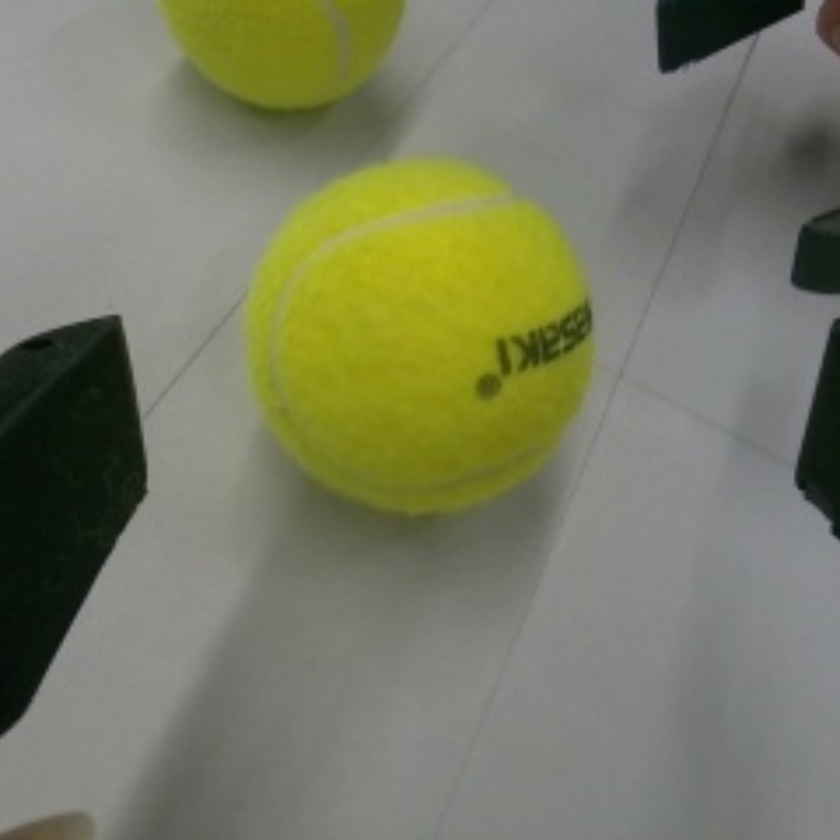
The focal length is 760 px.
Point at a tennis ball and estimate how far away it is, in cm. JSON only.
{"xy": [414, 309], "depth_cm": 11.7}
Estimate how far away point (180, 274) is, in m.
0.185
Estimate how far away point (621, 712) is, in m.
0.153
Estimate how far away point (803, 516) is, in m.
0.189
